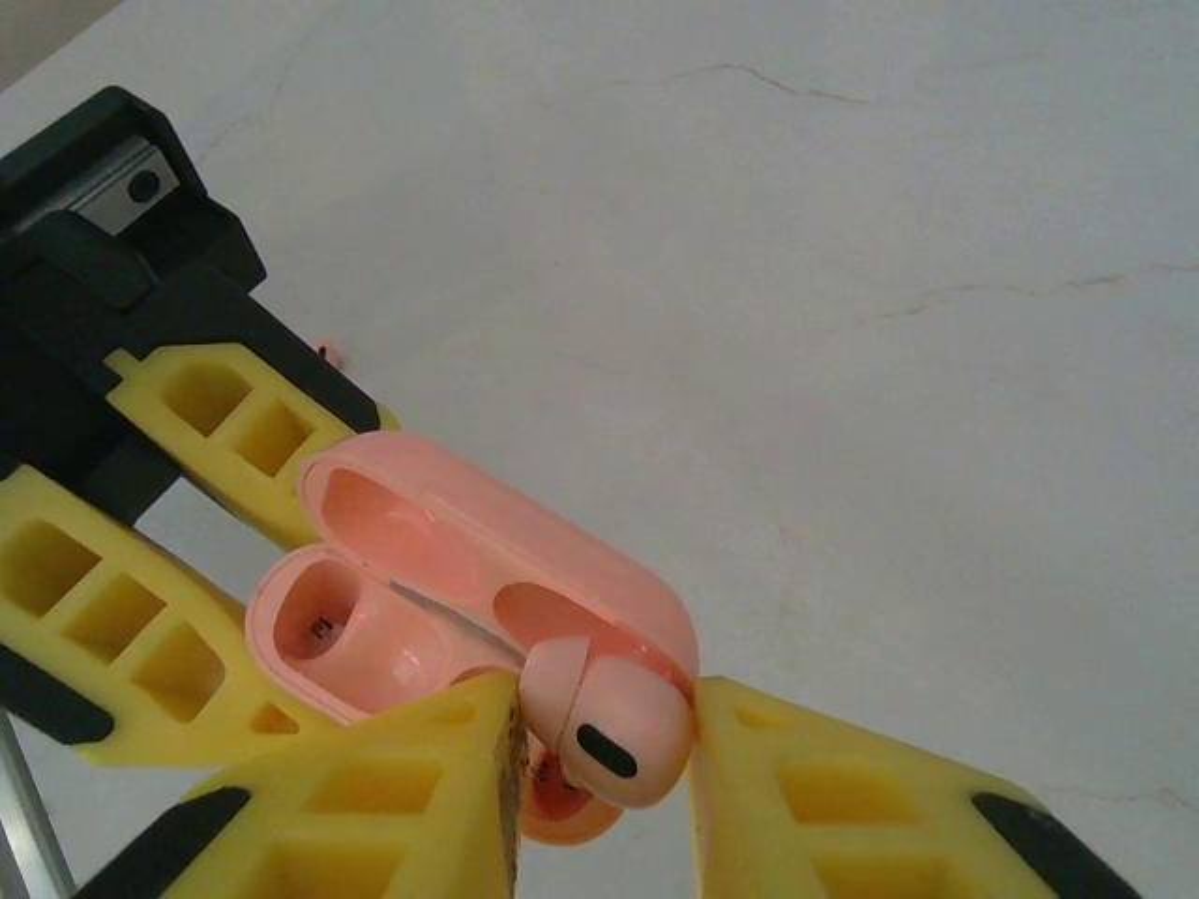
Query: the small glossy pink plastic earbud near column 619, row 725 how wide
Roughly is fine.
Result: It's about 15 mm across.
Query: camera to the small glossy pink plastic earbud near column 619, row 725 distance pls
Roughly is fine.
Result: That's 80 mm.
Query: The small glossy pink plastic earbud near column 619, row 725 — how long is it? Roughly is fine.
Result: That's around 21 mm.
